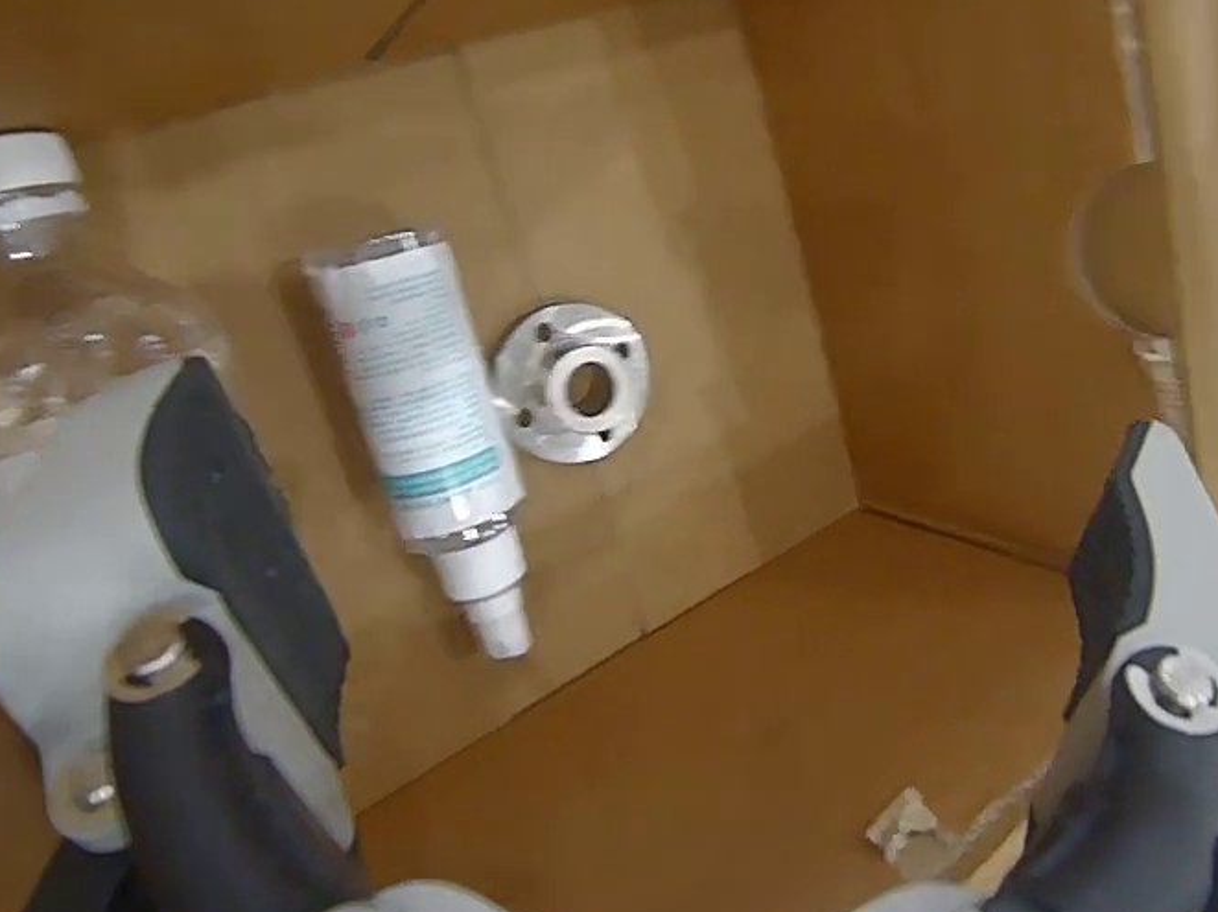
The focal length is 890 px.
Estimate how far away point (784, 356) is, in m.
0.363
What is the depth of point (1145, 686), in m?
0.078
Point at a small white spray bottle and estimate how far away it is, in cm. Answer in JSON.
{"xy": [422, 408], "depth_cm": 25.6}
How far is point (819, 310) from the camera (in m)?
0.366
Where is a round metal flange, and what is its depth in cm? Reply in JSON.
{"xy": [575, 385], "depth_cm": 31.3}
